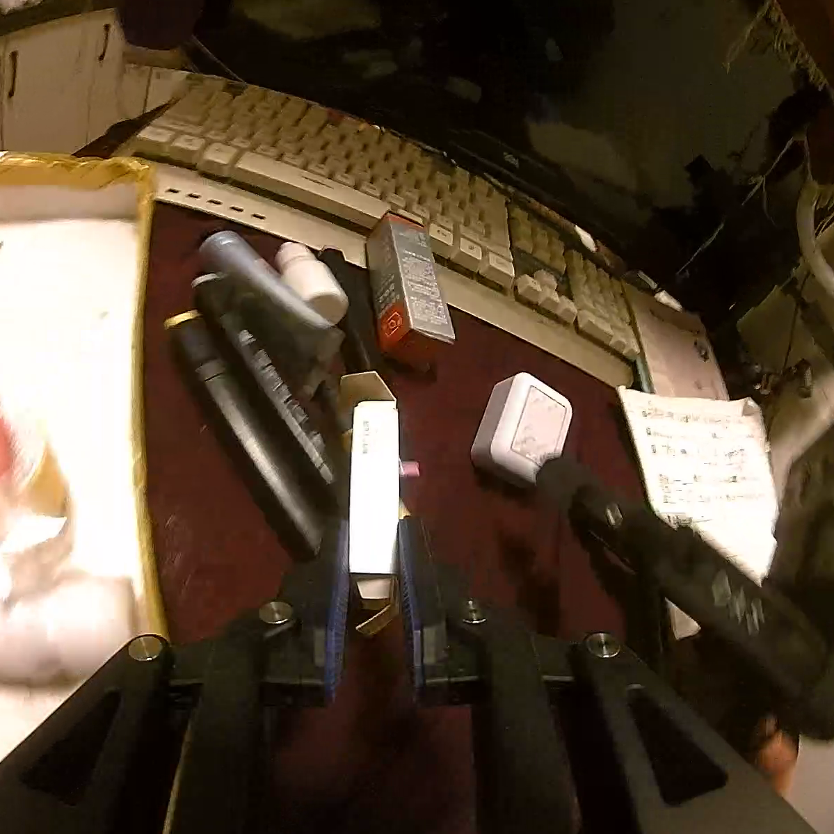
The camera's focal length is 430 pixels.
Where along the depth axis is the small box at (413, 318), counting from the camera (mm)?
201
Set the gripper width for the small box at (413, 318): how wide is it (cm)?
3.5
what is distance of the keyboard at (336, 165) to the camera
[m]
0.255
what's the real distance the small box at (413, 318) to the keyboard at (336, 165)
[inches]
5.7
